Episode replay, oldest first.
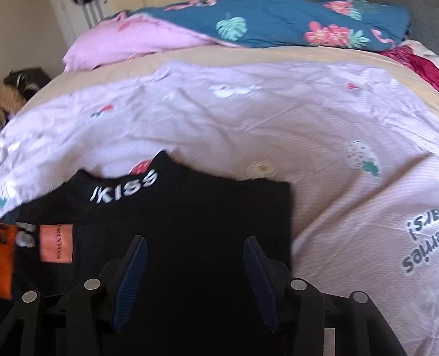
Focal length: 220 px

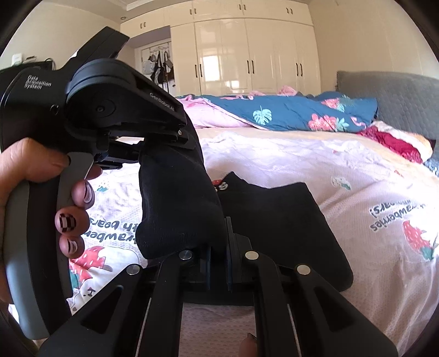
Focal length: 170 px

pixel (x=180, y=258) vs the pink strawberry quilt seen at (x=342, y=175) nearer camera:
pixel (x=180, y=258)
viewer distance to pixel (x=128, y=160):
5.9 in
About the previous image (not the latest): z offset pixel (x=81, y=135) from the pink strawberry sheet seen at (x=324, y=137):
3.1 in
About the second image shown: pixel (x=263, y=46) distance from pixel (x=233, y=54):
19.6 in
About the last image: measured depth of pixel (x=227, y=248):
3.3 in
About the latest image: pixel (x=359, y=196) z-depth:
10.0 in
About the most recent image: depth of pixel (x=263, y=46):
73.6 in
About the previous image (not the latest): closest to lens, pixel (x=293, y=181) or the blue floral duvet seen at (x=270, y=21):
pixel (x=293, y=181)
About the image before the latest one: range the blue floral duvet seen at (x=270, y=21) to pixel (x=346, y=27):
12.4 in
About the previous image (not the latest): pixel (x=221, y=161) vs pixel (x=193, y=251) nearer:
pixel (x=193, y=251)
